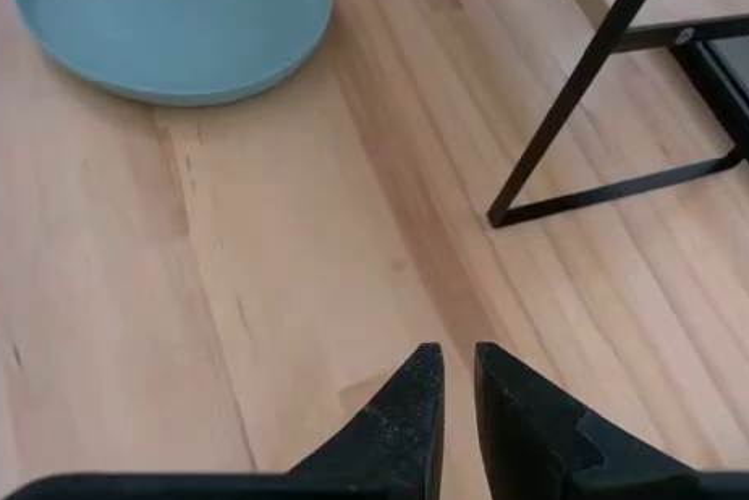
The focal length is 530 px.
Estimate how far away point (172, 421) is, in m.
0.24
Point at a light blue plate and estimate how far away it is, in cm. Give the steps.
Pixel: (181, 41)
Edge pixels: (39, 42), (317, 42)
Size in the image = 317 - 39 = 278 px
True size ≈ 15.5 cm
Distance from the camera = focal length · true size / size in the image = 530 · 15.5 / 278 = 29.6 cm
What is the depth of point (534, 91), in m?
0.37
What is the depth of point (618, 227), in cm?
33.3
